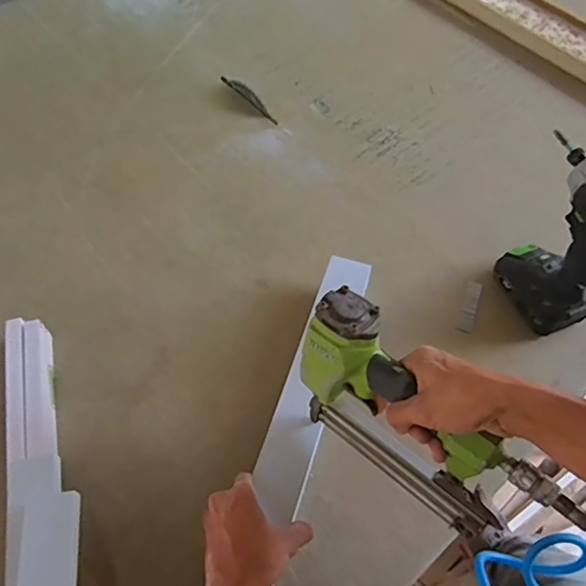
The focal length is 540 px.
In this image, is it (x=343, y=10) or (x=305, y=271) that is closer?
(x=305, y=271)

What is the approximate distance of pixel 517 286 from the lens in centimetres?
71.8

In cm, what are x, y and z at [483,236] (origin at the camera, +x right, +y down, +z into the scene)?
(27.5, -8.2, 78.0)

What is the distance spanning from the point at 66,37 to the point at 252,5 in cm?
35.1

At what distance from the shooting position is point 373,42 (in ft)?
3.275

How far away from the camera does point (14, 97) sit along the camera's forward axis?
0.897 metres

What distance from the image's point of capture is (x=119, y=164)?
84.6 centimetres

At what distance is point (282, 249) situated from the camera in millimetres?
763

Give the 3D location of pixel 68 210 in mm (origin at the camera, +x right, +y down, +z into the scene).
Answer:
(-329, -120, 792)

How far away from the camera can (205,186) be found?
82.8cm

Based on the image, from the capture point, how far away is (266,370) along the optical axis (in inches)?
27.19

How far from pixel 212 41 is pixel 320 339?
2.361 ft

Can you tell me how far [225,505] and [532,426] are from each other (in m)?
0.287

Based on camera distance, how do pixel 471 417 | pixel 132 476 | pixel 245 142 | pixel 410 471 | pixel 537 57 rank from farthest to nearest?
1. pixel 537 57
2. pixel 245 142
3. pixel 132 476
4. pixel 410 471
5. pixel 471 417

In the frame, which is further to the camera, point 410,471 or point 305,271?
point 305,271

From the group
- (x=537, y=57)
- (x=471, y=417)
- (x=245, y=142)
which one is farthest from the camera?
(x=537, y=57)

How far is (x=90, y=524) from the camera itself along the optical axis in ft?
1.910

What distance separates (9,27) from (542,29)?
98.3 cm

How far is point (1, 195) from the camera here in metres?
0.792

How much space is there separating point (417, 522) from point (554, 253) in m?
0.394

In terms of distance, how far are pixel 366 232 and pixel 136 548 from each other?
502mm

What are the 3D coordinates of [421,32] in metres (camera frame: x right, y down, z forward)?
(0.243, -0.494, 1.022)
